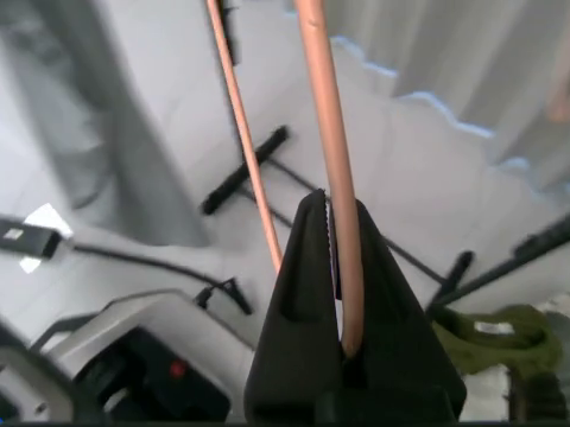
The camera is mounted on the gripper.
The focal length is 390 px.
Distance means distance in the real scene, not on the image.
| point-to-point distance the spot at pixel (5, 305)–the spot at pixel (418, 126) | 142.6 cm |
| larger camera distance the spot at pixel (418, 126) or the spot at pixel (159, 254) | the spot at pixel (418, 126) |
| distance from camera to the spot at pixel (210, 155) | 133.0 cm |
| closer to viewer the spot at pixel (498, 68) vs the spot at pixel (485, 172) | the spot at pixel (498, 68) |
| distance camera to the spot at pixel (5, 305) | 111.5 cm |
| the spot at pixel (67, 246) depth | 119.7 cm |
